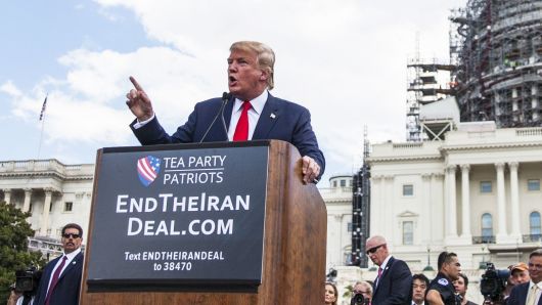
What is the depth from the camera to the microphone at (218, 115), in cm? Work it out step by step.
Edges: (227, 92), (201, 142)
Actual size across the view ~ 28.3 cm
Size in the image = sqrt((227 - 201)**2 + (142 - 92)**2) = 56 px
Focal length ~ 810 px
Depth = focal length * actual size / size in the image = 810 * 28.3 / 56 = 409.3 cm
